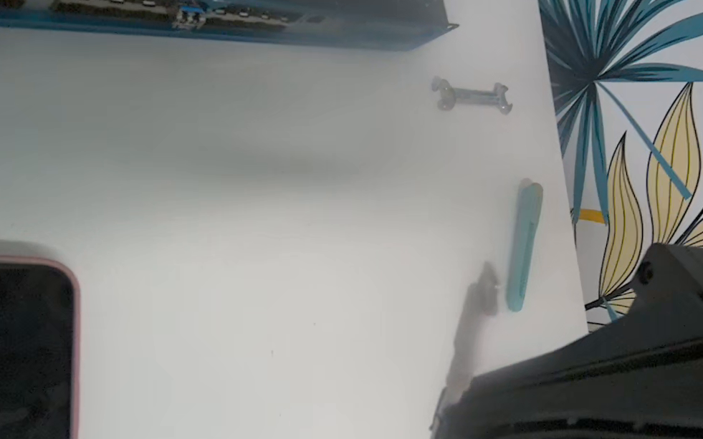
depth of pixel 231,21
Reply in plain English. Pixel 231,21 lies at roughly 0.280 meters from the camera.
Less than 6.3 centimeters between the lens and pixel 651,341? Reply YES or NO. NO.
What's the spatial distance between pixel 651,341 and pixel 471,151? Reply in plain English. Pixel 651,341 and pixel 471,151 sit about 0.374 meters from each other.
